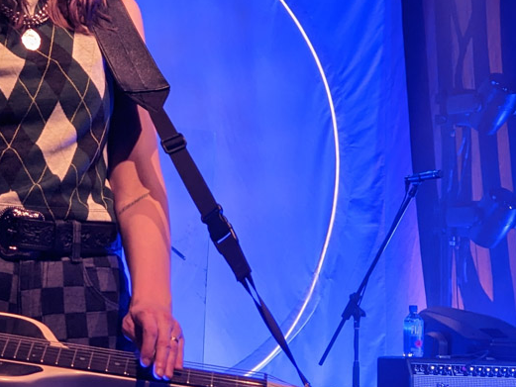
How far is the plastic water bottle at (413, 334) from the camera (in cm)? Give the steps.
Edge pixels: (413, 304), (412, 356)
Real size ≈ 25.0 cm
Size in pixels = √((413 − 412)² + (356 − 304)²) = 52 px
Focal length ≈ 1170 px
Depth = focal length × real size ÷ size in pixels = 1170 × 25.0 ÷ 52 = 562.5 cm
